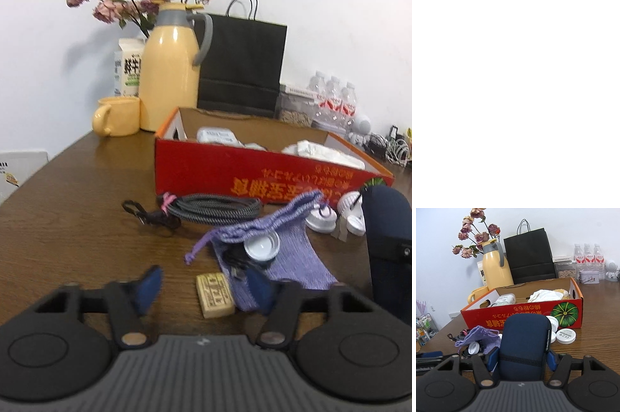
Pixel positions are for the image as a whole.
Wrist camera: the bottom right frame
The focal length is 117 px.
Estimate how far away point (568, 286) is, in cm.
40.2
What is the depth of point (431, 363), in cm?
12.6
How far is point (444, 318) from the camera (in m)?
1.321
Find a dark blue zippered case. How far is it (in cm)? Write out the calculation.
Position in the image: (523, 346)
Opposite edges: (500, 344), (549, 350)
Size in pixels = sqrt((549 - 500)**2 + (350 - 344)**2) = 49 px
True size ~ 5.3 cm
Depth = focal length * true size / size in pixels = 117 * 5.3 / 49 = 12.7 cm
